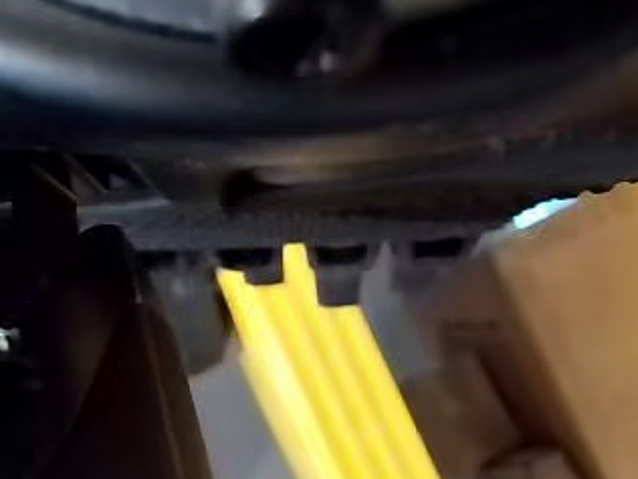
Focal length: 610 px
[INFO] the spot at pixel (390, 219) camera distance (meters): 0.086
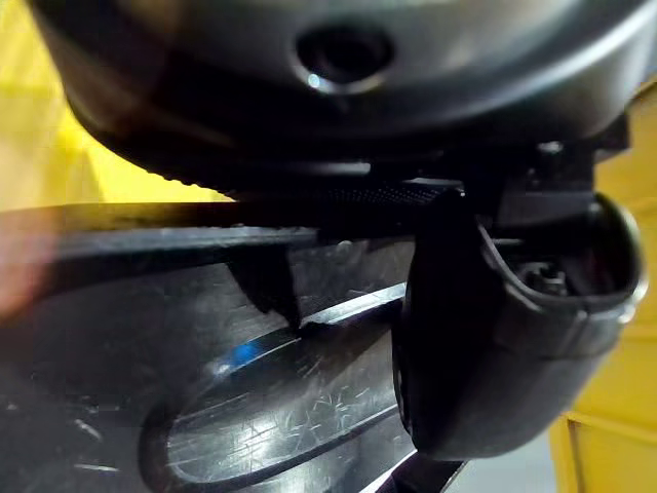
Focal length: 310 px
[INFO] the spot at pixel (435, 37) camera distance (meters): 0.040
